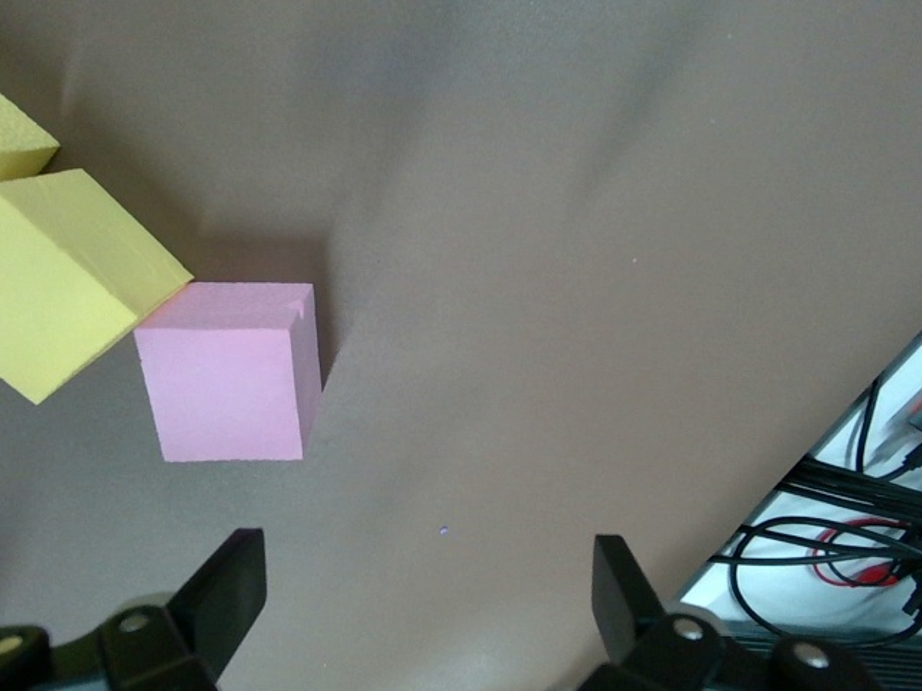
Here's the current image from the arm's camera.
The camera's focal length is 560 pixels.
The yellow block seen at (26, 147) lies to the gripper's left.
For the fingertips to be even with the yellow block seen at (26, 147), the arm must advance 6.4 centimeters.
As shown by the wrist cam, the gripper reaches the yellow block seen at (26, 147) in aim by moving up.
